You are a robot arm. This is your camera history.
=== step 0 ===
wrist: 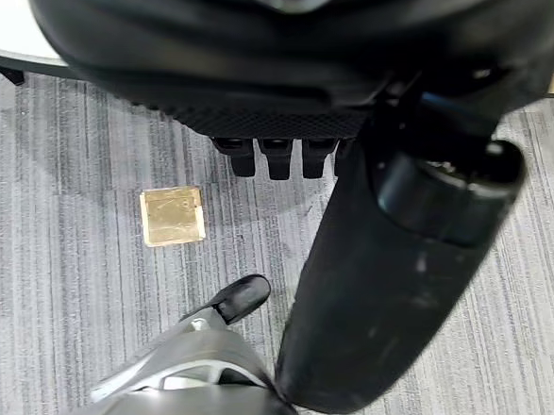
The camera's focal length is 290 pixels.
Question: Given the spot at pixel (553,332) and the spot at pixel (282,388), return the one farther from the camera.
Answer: The spot at pixel (553,332)

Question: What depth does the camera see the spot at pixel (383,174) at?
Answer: 4.8 cm

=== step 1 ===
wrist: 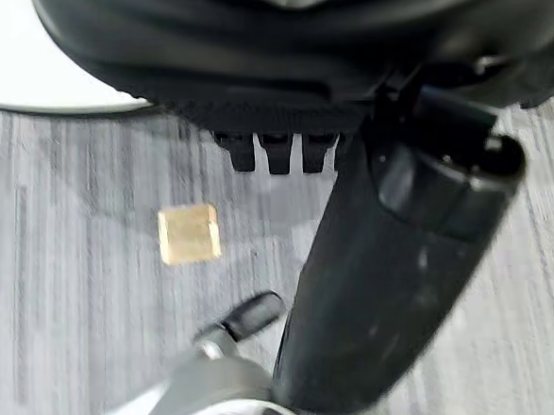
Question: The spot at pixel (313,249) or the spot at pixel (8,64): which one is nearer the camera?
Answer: The spot at pixel (313,249)

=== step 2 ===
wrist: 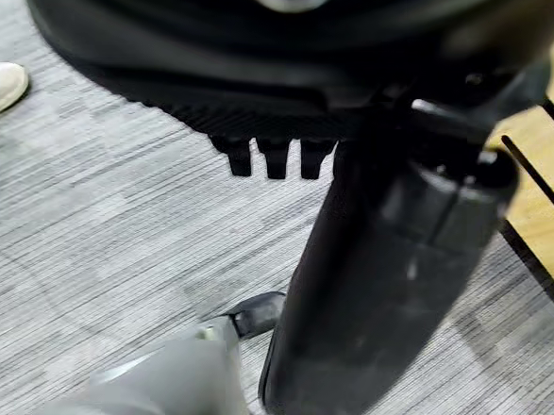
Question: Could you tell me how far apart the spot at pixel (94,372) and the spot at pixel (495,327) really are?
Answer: 80.1 cm

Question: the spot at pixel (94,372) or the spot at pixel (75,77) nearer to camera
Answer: The spot at pixel (94,372)

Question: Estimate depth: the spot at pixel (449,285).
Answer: 5.6 cm

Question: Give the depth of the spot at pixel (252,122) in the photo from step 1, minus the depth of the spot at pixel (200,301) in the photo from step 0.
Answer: -53.5 cm

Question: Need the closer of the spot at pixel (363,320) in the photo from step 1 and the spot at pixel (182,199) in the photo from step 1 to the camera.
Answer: The spot at pixel (363,320) in the photo from step 1

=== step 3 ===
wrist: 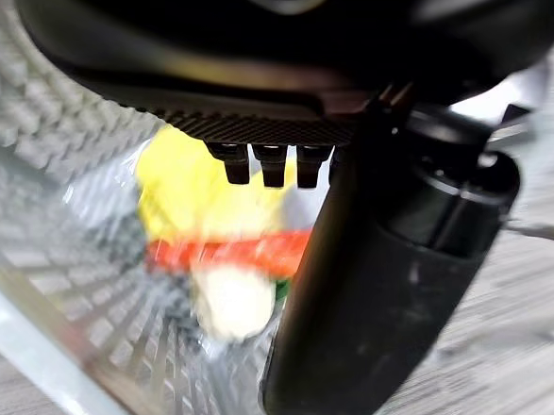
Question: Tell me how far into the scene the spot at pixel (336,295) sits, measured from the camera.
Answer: 6.0 cm

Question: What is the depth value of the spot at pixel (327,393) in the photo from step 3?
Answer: 7.9 cm

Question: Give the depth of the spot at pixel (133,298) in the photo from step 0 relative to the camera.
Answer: 60.6 cm

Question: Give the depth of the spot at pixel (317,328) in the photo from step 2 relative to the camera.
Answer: 6.8 cm

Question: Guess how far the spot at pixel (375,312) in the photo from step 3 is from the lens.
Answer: 5.9 cm

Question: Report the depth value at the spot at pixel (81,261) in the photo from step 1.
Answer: 63.8 cm

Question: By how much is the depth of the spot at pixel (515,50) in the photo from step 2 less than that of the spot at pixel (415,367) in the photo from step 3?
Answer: 2.7 cm

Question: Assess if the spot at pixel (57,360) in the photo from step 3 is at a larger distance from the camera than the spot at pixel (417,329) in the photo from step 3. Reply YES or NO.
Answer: YES

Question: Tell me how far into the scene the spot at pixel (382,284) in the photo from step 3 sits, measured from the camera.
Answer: 5.4 cm

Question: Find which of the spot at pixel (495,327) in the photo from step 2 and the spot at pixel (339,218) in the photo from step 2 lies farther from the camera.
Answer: The spot at pixel (495,327) in the photo from step 2

